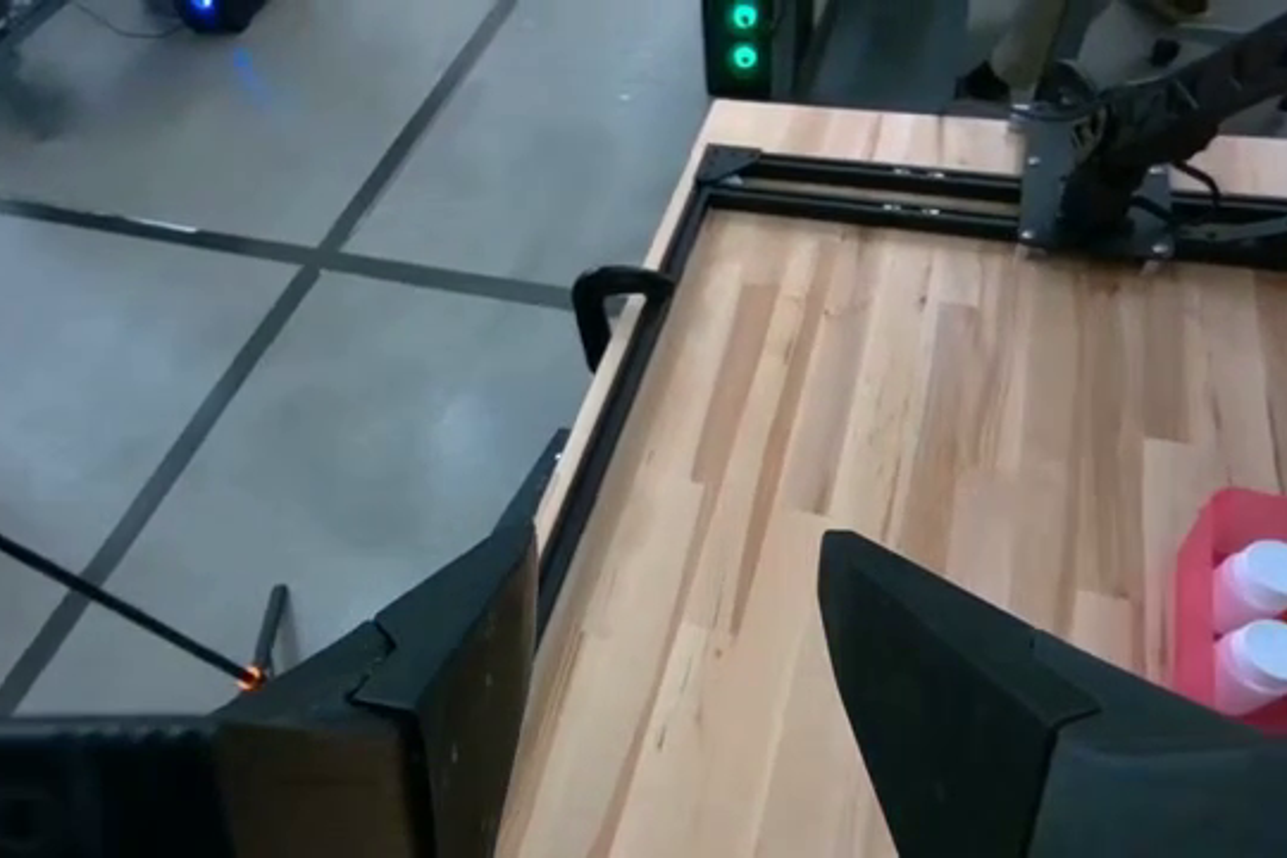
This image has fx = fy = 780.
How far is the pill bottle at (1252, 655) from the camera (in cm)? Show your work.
Physical size ≈ 4.3 cm
Opposite edges: (1240, 630), (1274, 699)
Size in the image = √((1274 − 1240)² + (699 − 630)²) = 77 px
Depth = focal length × physical size / size in the image = 780 × 4.3 / 77 = 43.6 cm
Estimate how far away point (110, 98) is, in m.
2.865
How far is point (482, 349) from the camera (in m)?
1.914
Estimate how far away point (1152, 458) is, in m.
0.596
